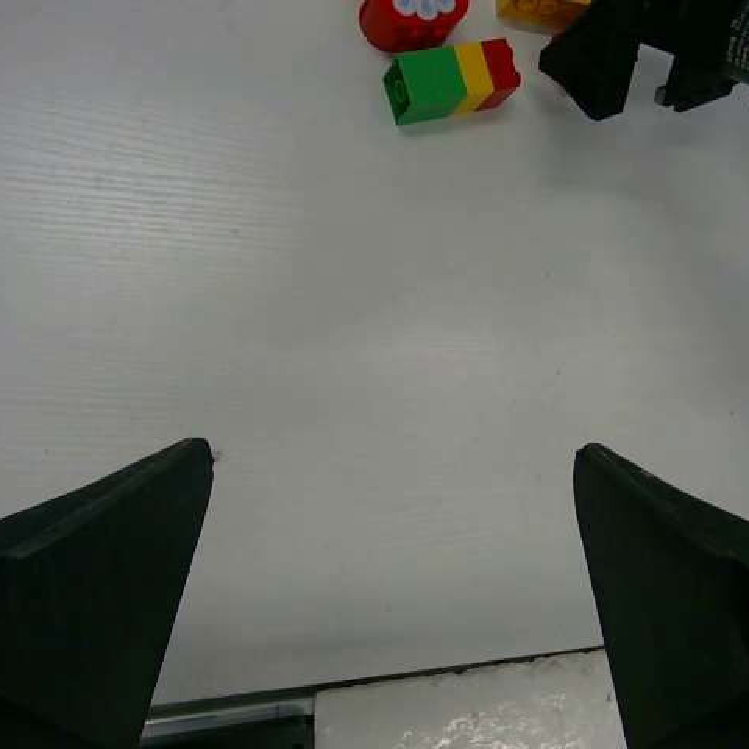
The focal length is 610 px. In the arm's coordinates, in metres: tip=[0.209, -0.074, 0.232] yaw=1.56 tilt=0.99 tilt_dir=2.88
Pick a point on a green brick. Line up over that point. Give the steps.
Green brick: at (425, 85)
Spot straight below the gripper: (267, 433)
Offset right in the image ≈ 0.083 m
Offset up in the image ≈ 0.207 m
Image right, in the arm's axes = (cos(yaw), sin(yaw)) = (cos(1.56), sin(1.56)) = (0.011, 1.000)
Image up, in the arm's axes = (-sin(yaw), cos(yaw)) = (-1.000, 0.011)
Move = offset right * image right + offset up * image up = 0.083 * (0.011, 1.000) + 0.207 * (-1.000, 0.011) = (-0.206, 0.085) m
New position = tip + move = (0.209, -0.074) + (-0.206, 0.085) = (0.003, 0.011) m
Distance to move = sqrt((-0.206)^2 + 0.085^2) = 0.223 m
Lined up before the move (within 0.02 m)? 0.223 >= 0.02, so no
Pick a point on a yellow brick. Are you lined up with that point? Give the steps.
Yellow brick: at (470, 55)
Spot straight below the gripper: (267, 433)
Offset right in the image ≈ 0.112 m
Offset up in the image ≈ 0.231 m
Image right, in the arm's axes = (cos(yaw), sin(yaw)) = (cos(1.56), sin(1.56)) = (0.011, 1.000)
Image up, in the arm's axes = (-sin(yaw), cos(yaw)) = (-1.000, 0.011)
Move = offset right * image right + offset up * image up = 0.112 * (0.011, 1.000) + 0.231 * (-1.000, 0.011) = (-0.230, 0.115) m
New position = tip + move = (0.209, -0.074) + (-0.230, 0.115) = (-0.021, 0.041) m
Distance to move = sqrt((-0.230)^2 + 0.115^2) = 0.257 m
Lined up (within 0.02 m)? 0.257 >= 0.02, so no
